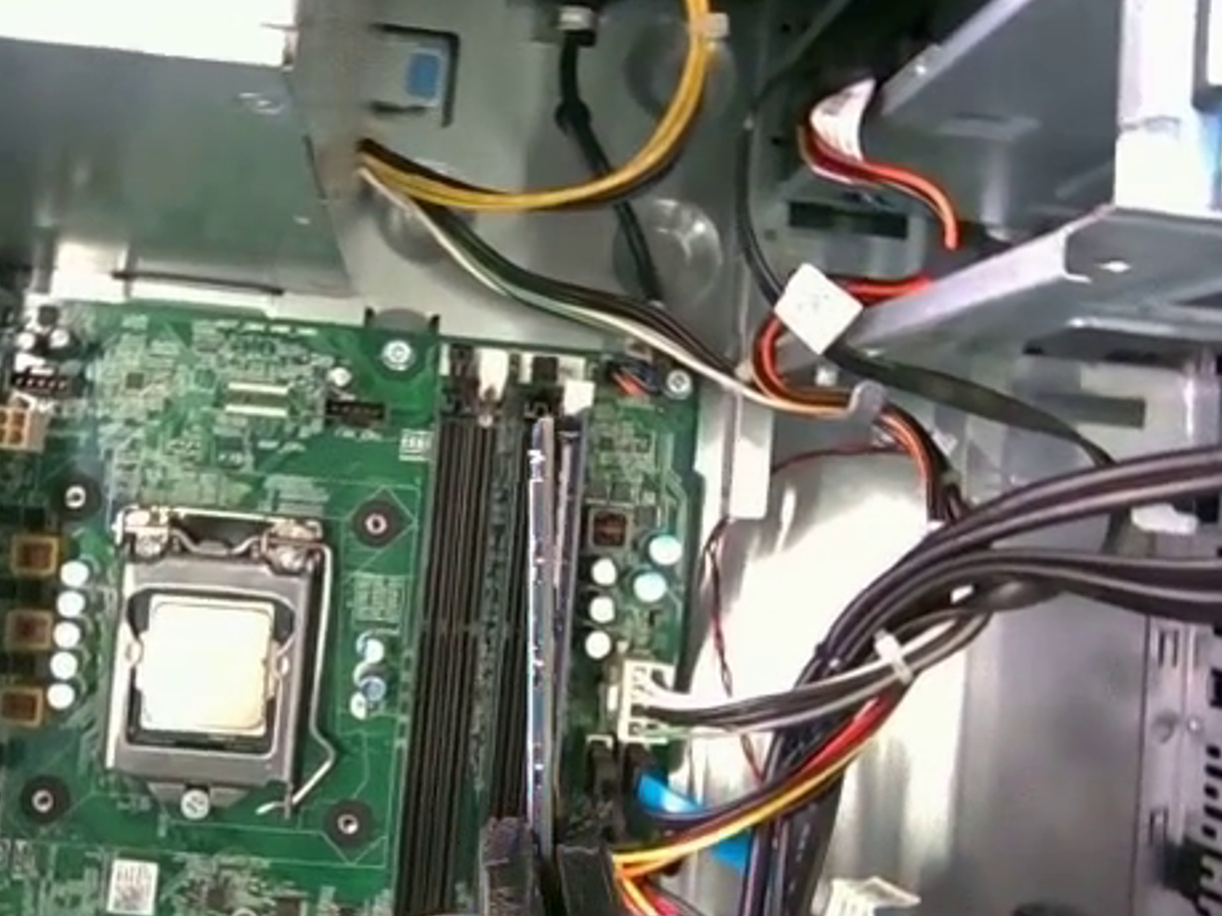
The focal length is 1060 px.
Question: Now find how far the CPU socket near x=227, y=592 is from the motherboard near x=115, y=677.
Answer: Approximately 0.034 m.

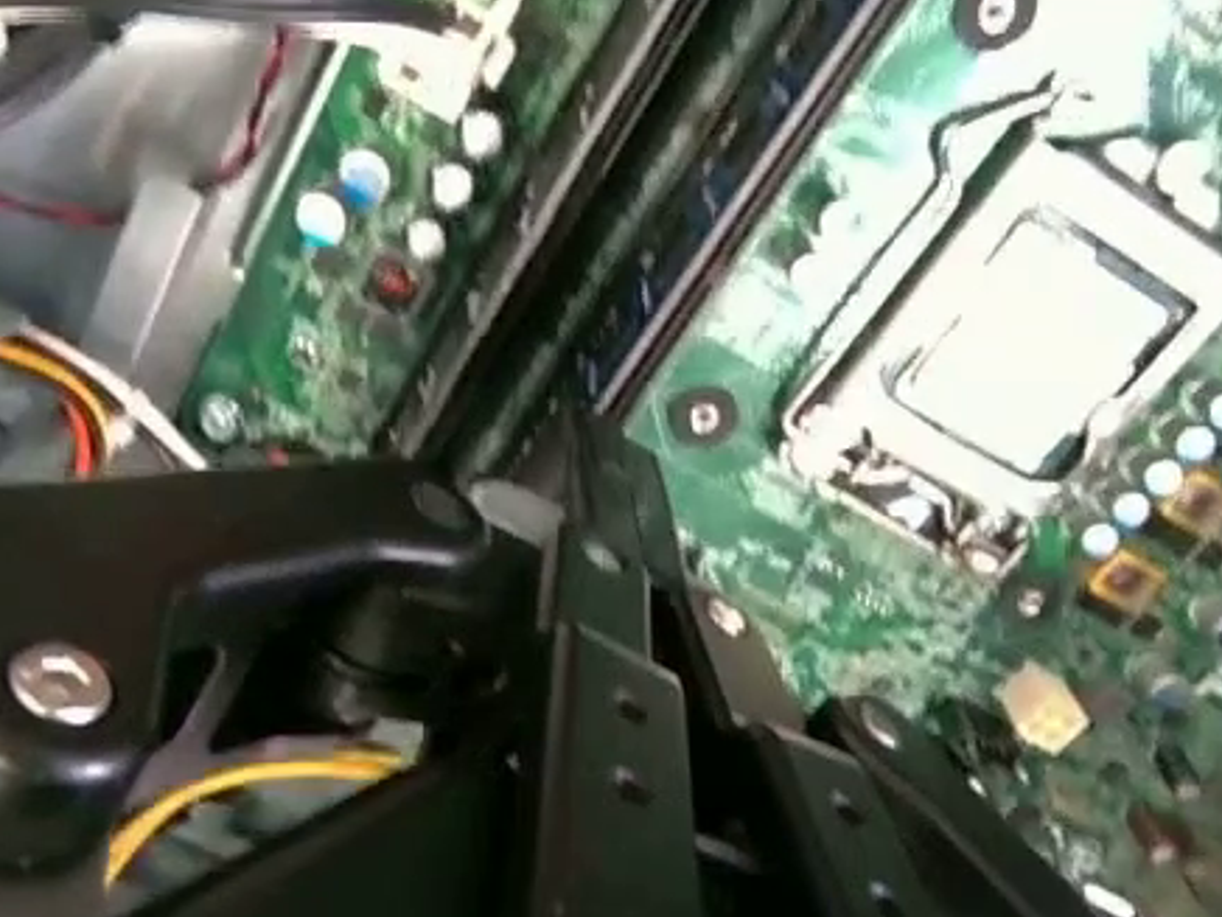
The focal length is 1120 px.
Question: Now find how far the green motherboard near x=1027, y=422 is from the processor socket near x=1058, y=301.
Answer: Approximately 0.021 m.

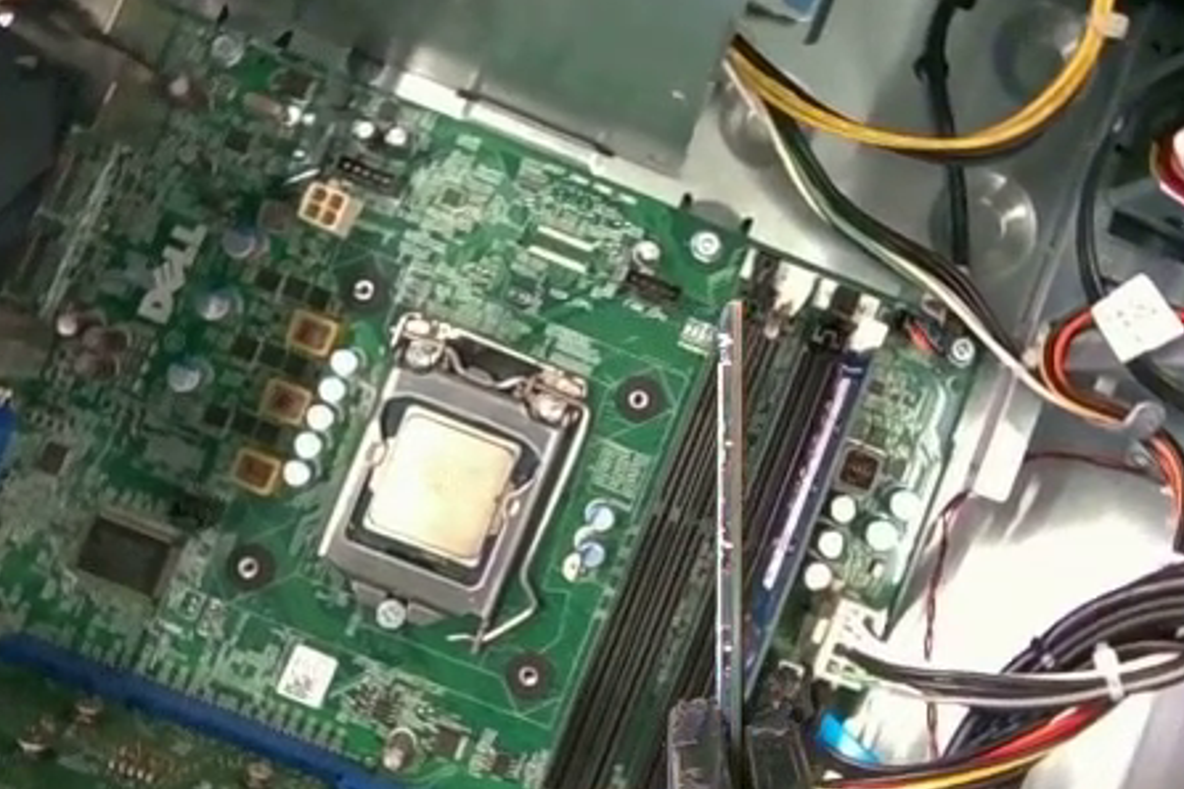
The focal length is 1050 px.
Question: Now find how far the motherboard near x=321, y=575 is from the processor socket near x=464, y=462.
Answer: Approximately 0.047 m.

